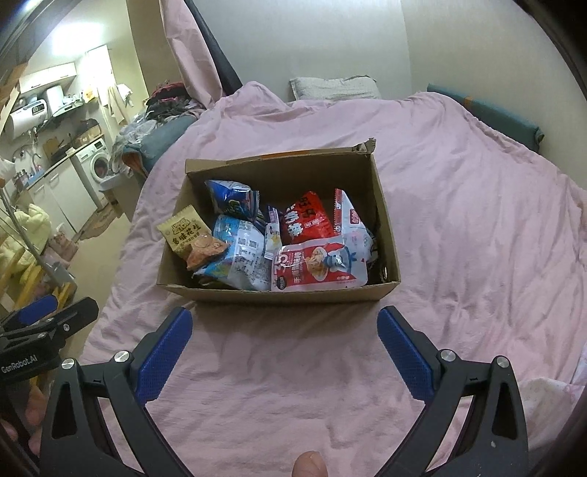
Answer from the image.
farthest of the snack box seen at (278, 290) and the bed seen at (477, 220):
bed
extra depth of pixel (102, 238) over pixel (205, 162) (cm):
115
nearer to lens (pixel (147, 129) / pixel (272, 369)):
pixel (272, 369)
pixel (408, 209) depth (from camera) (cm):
38
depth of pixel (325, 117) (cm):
86
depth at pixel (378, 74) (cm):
124
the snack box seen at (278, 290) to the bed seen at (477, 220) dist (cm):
39
